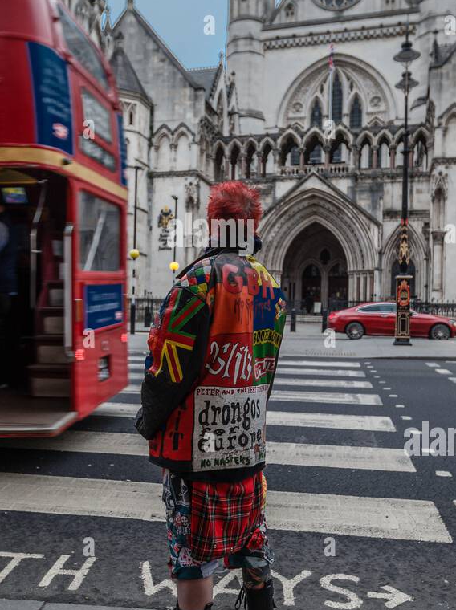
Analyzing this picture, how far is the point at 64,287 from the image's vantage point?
5.68m

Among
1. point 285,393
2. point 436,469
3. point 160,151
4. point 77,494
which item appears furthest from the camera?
point 160,151

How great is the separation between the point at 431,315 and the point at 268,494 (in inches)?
742

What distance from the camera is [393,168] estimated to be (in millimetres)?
35107

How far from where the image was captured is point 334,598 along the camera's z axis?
3.22 metres

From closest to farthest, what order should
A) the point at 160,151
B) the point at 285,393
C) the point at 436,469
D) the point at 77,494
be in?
1. the point at 77,494
2. the point at 436,469
3. the point at 285,393
4. the point at 160,151

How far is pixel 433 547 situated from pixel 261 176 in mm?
35482

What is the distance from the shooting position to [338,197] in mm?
34229

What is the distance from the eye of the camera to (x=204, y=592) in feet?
7.69

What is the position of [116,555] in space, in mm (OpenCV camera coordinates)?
(-664, 1485, 3621)

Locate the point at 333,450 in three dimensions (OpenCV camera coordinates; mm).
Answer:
(1019, 1404, 5919)

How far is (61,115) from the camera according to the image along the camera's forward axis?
16.2ft

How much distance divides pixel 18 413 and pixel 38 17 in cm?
354

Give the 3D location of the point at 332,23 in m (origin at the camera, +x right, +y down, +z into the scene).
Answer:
(7.25, -19.52, 40.62)

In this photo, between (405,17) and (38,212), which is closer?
(38,212)

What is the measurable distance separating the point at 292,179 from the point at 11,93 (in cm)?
3254

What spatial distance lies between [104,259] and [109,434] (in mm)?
1842

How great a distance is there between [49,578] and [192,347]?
6.21 feet

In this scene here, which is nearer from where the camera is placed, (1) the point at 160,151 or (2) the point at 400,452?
(2) the point at 400,452

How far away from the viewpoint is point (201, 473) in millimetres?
2331

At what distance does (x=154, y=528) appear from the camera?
403 centimetres

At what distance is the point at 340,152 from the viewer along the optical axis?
40016 millimetres

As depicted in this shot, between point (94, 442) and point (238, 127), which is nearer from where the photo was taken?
point (94, 442)
